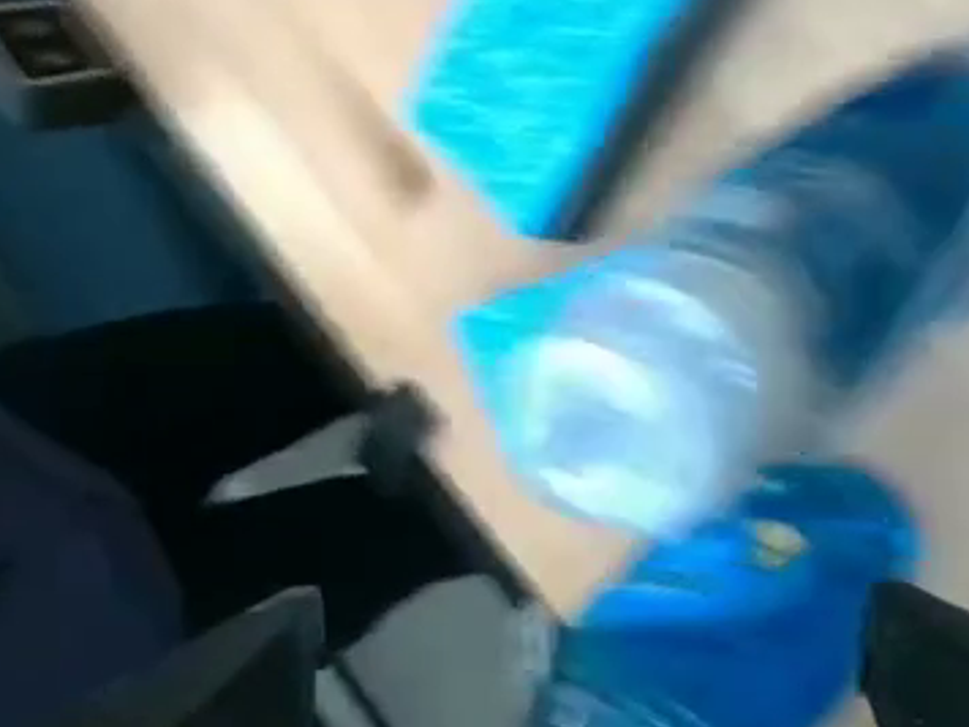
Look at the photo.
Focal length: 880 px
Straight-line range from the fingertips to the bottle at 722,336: 4 centimeters.
